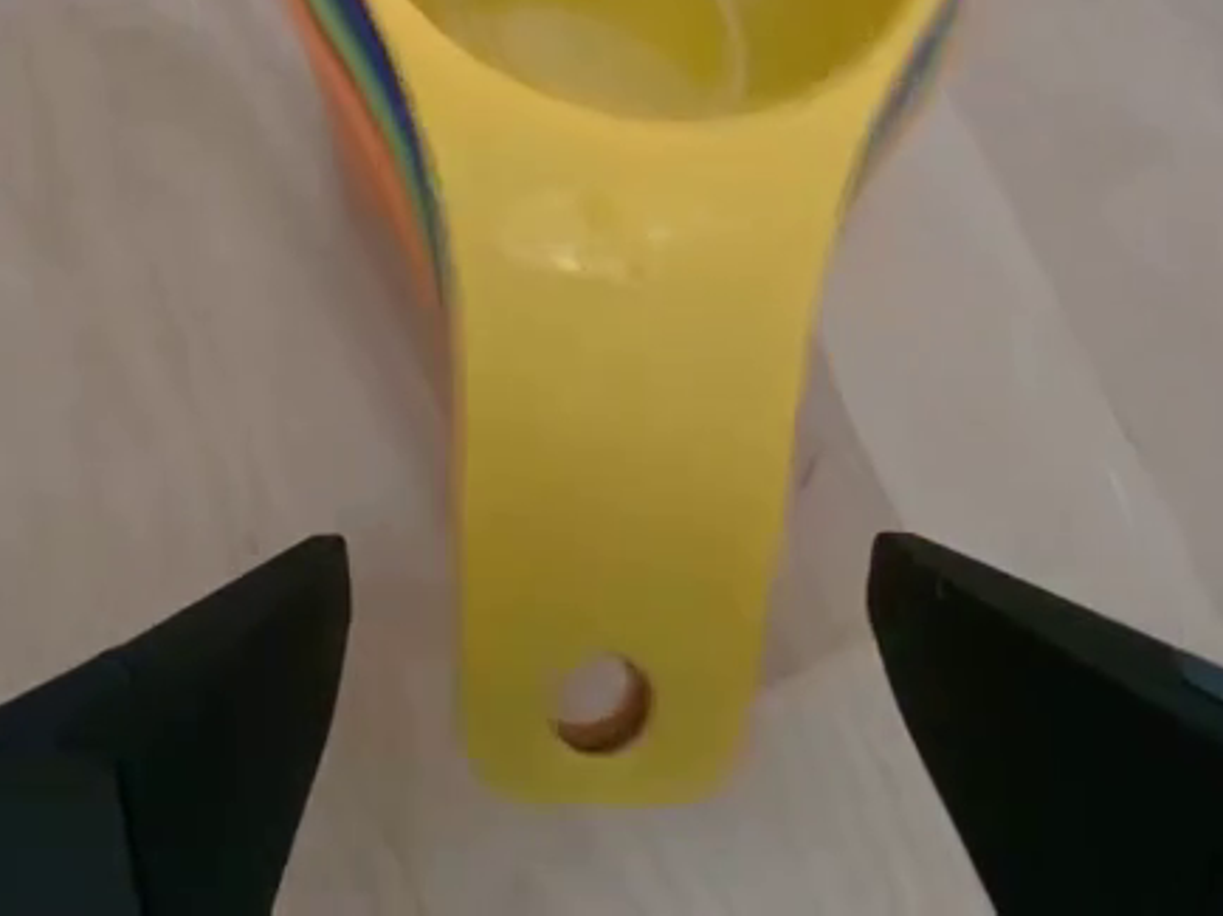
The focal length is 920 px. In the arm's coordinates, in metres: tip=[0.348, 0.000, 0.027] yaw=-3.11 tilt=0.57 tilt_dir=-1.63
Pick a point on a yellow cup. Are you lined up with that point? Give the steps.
Yellow cup: pixel (621, 441)
Going straight down, the gripper lands at: (605, 569)
Offset right in the picture ≈ -0.002 m
Offset up in the picture ≈ 0.011 m
Picture right, in the arm's axes = (cos(yaw), sin(yaw)) = (cos(-3.11), sin(-3.11)) = (-1.000, -0.032)
Picture up, in the arm's axes = (-sin(yaw), cos(yaw)) = (0.032, -1.000)
Move = offset right × picture right + offset up × picture up = -0.002 × (-1.000, -0.032) + 0.011 × (0.032, -1.000) = (0.002, -0.011) m
Goal = tip + move = (0.348, 0.000) + (0.002, -0.011) = (0.350, -0.011) m
Distance to move = √(0.002² + (-0.011)²) = 0.011 m
Lined up (within 0.02 m)? 0.011 < 0.02, so yes
